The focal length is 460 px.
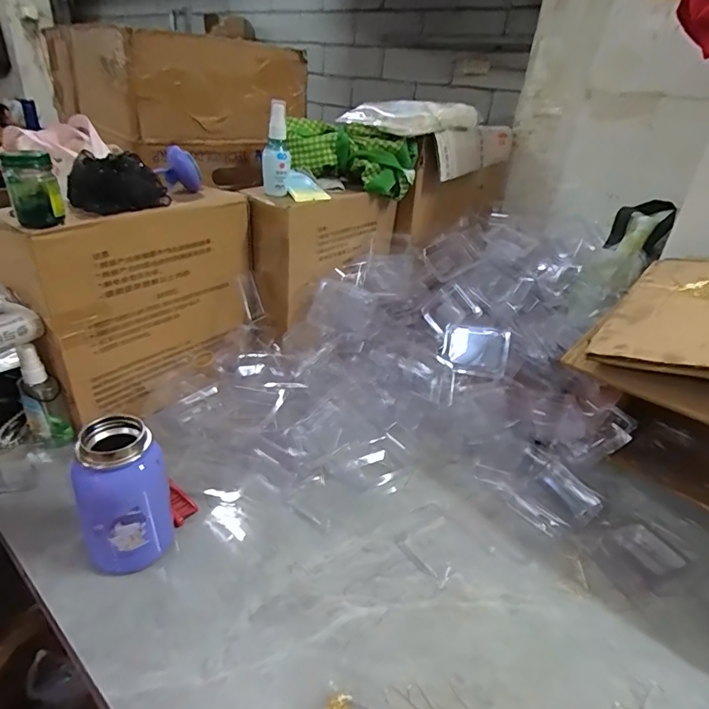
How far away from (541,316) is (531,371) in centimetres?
9.1

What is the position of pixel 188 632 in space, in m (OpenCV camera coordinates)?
(-0.144, 0.242, 0.401)

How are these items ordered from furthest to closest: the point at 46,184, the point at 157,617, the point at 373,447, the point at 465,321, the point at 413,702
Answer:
1. the point at 465,321
2. the point at 373,447
3. the point at 46,184
4. the point at 157,617
5. the point at 413,702

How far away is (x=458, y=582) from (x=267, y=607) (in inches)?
7.47

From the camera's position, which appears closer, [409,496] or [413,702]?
[413,702]

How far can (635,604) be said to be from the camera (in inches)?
18.00

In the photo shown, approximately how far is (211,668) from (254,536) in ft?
0.447

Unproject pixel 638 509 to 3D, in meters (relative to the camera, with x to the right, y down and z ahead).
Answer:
(0.346, 0.189, 0.562)

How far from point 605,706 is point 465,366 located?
0.416 metres

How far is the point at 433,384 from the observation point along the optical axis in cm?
68.0

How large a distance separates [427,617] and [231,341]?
0.471 metres

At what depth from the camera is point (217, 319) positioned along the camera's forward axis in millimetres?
691

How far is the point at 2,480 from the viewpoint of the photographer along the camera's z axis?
21.12 inches

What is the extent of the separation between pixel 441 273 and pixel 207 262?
15.20 inches

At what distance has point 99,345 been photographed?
0.563 m

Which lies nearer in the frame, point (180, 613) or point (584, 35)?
point (180, 613)

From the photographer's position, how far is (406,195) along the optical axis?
0.809 m

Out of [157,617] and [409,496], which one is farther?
[409,496]

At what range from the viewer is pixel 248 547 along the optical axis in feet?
1.585

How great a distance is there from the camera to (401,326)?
2.431 ft

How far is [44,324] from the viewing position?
52.5 cm

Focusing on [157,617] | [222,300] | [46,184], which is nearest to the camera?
[157,617]

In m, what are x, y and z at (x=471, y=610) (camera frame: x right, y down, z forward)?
(0.113, 0.245, 0.442)
